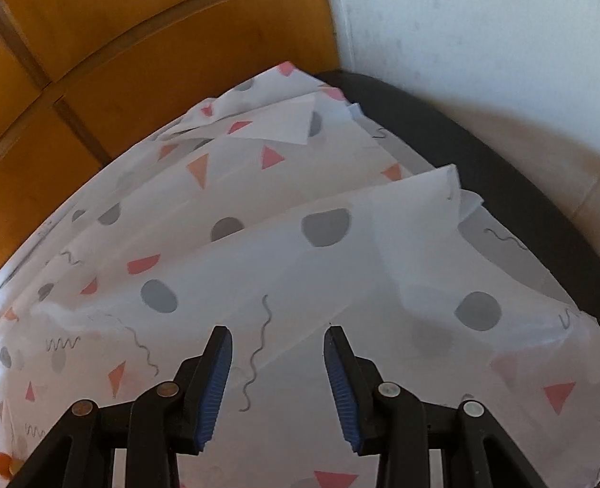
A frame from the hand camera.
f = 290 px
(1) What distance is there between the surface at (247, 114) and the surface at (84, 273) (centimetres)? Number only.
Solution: 24.2
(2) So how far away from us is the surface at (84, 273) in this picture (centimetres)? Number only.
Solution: 24.7
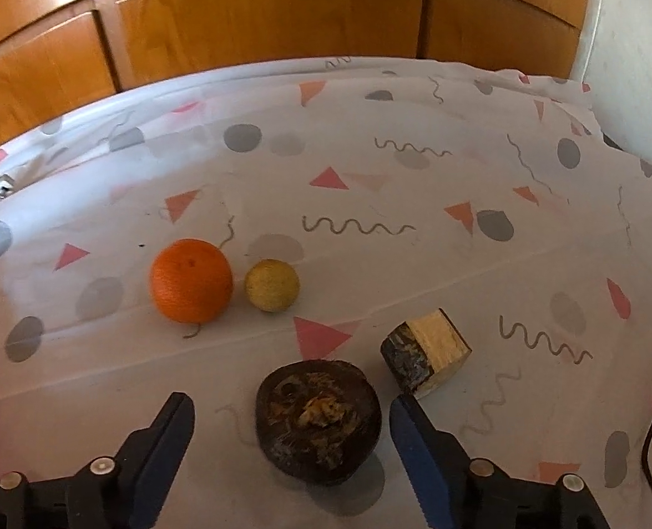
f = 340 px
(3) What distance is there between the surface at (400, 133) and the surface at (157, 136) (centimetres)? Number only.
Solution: 20.4
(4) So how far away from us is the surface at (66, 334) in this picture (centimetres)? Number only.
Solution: 13.9
